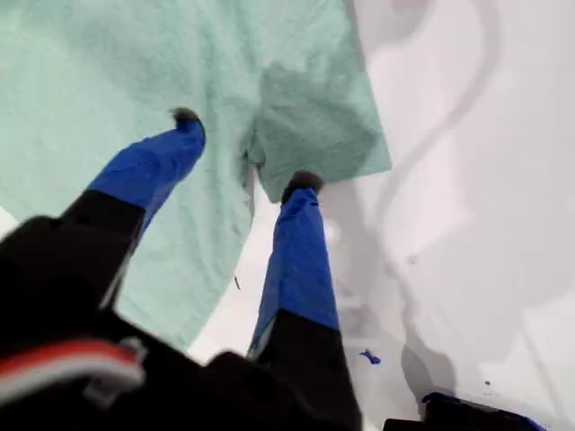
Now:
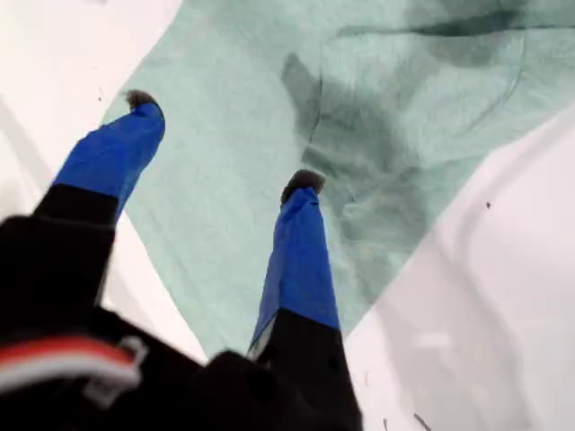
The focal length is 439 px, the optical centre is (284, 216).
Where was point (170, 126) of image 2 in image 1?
[13, 113]
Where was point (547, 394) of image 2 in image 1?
[356, 218]
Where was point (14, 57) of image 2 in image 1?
out of view
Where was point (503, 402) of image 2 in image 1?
[330, 240]
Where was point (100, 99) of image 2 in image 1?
out of view
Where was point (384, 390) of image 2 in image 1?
[249, 272]
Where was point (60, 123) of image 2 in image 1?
out of view
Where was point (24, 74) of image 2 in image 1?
out of view
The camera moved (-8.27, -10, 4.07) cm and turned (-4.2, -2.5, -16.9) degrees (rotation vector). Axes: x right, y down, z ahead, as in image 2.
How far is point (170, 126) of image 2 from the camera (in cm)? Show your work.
Same point in image 1: (13, 113)
Lens distortion: small
Corrected for the turn = (13, 113) rotated by (4.2, 2.5, 16.9) degrees = (78, 9)
Parallax in y = 9 − 126 = -117 px
Pixels from centre = 9 − 216 = -207 px
Depth = (focal length × move down − pixels from centre × move ahead) ÷ parallax = (439 × (-10) − (-207) × 4.07) ÷ (-117) = (-4390 − (-842.49)) ÷ (-117) = -3547.51 ÷ (-117) = 30.3 cm
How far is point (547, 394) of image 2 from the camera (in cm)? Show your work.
Same point in image 1: (356, 218)
Lens distortion: small
Corrected for the turn = (356, 218) rotated by (4.2, 2.5, 16.9) degrees = (377, 210)
Parallax in y = 210 − 394 = -184 px
Pixels from centre = 210 − 216 = -6 px
Depth = (focal length × move down − pixels from centre × move ahead) ÷ parallax = (439 × (-10) − (-6) × 4.07) ÷ (-184) = (-4390 − (-24.42)) ÷ (-184) = -4365.58 ÷ (-184) = 23.7 cm
